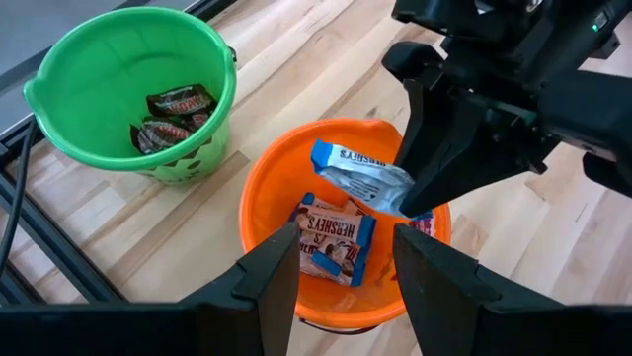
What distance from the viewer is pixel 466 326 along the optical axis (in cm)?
6.4

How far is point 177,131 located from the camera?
1.226 ft

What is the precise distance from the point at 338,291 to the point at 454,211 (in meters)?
0.184

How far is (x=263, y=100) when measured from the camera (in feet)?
1.430

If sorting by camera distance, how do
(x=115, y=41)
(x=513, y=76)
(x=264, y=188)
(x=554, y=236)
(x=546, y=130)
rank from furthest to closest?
(x=554, y=236), (x=115, y=41), (x=264, y=188), (x=513, y=76), (x=546, y=130)

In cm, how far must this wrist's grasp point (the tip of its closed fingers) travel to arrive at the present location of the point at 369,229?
23.5

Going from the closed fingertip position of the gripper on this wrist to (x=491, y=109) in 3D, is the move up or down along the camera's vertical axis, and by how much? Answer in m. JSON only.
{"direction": "up", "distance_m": 0.054}

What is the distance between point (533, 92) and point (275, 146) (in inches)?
7.06

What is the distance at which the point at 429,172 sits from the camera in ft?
0.613

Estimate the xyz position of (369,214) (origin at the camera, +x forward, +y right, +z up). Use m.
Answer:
(0.360, 0.057, -0.037)

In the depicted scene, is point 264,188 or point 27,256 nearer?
point 264,188

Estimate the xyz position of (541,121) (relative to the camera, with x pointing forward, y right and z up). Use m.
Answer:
(0.134, 0.094, 0.025)

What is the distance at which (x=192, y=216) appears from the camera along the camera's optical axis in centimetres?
37.7

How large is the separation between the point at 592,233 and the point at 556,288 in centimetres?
9.4

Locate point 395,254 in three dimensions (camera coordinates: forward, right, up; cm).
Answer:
(10.3, 2.5, -2.4)

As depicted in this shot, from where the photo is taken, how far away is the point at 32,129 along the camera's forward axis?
0.373 meters

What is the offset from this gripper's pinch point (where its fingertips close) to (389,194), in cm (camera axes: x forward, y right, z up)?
(9.0, 3.4, 1.1)

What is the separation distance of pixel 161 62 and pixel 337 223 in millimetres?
262

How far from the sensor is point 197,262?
14.17 inches

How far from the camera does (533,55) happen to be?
0.161m

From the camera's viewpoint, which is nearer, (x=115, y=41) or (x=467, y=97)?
(x=467, y=97)

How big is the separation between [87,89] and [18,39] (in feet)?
5.509

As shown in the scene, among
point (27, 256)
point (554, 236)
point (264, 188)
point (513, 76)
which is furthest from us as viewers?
point (554, 236)

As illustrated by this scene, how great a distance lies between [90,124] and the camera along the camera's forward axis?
1.021ft

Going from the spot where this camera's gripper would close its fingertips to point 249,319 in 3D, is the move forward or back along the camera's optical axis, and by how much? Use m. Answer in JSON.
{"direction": "back", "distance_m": 0.058}

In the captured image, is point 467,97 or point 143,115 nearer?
point 467,97

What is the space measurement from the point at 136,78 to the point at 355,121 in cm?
25.5
